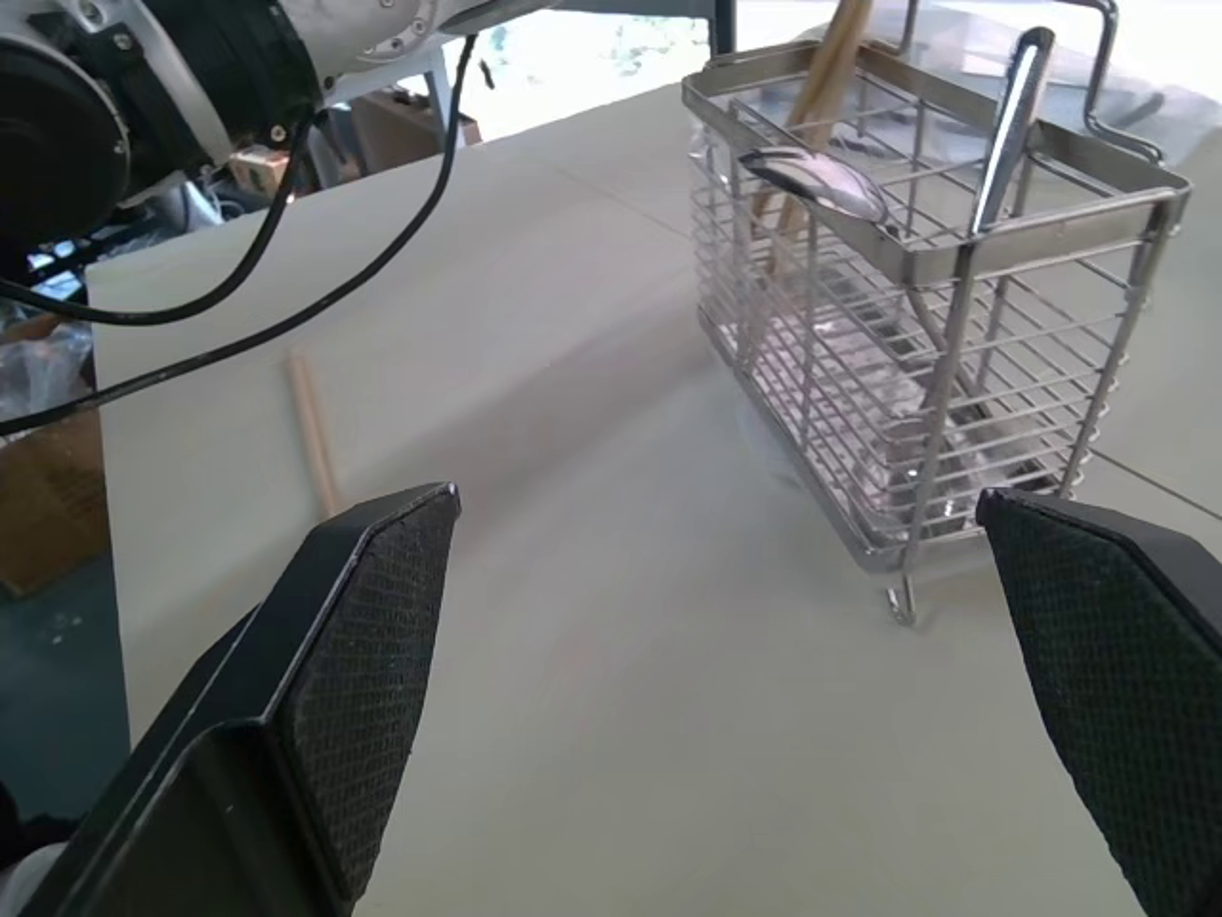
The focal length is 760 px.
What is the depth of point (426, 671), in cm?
9.0
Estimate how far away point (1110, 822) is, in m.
0.073
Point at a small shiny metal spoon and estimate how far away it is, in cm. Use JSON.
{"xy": [812, 176], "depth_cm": 21.1}
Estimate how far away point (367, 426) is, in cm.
41.1
